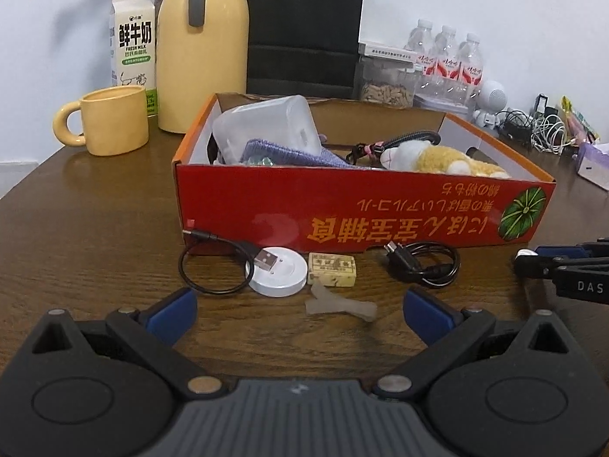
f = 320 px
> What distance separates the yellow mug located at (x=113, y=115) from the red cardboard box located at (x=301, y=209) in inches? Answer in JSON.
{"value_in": 11.5}
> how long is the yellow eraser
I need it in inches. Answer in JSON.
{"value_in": 1.2}
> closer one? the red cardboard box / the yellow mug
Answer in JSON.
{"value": "red cardboard box"}
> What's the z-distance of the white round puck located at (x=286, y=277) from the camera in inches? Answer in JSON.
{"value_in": 7.9}
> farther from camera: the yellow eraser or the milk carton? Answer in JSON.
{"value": "milk carton"}
